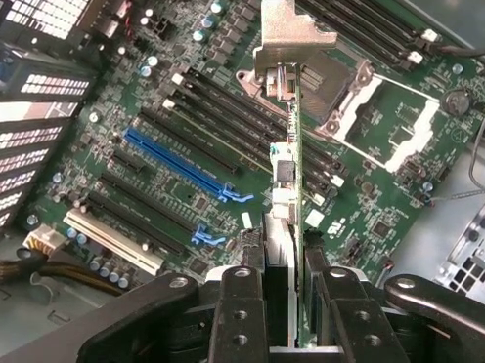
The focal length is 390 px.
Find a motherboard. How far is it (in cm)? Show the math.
Position in the image: (158, 186)
Endpoints: (101, 43), (407, 231)
Span in the image = sqrt((407 - 101)^2 + (231 - 43)^2) = 359 px
Actual span: about 29.5 cm
Distance = focal length * actual span / span in the image = 390 * 29.5 / 359 = 32.0 cm
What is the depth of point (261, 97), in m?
0.312
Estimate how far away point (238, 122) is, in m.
0.312
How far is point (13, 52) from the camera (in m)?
0.201
